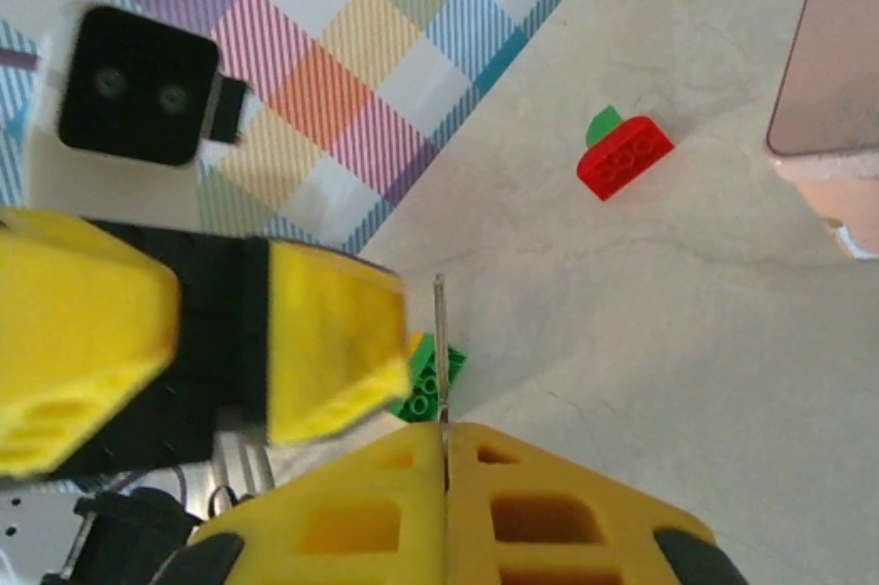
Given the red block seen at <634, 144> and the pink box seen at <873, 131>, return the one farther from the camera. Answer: the red block
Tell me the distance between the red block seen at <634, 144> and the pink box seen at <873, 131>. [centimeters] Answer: ~20.4 centimeters
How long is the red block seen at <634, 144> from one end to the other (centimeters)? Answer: ~6.2 centimeters
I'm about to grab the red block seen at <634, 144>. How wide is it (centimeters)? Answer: ~3.6 centimeters
